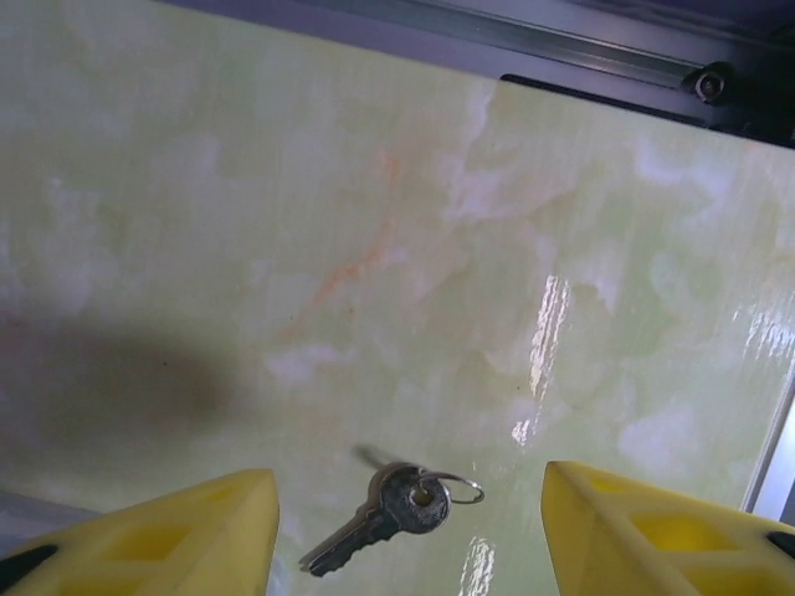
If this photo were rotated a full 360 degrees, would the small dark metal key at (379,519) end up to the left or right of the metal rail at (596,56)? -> left
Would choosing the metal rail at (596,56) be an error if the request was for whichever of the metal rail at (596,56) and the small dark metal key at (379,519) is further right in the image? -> no
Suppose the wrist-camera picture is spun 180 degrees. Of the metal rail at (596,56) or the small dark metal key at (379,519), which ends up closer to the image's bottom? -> the metal rail
